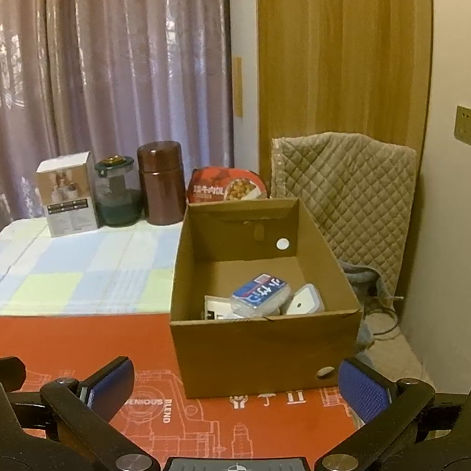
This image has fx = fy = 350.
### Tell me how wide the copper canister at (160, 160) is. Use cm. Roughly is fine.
11 cm.

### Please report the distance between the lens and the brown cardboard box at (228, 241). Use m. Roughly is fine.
0.68 m.

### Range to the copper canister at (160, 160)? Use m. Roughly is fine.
0.78 m.

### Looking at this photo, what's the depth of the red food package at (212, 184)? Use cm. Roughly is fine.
83 cm.

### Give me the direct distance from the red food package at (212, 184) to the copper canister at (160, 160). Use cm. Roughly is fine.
14 cm.

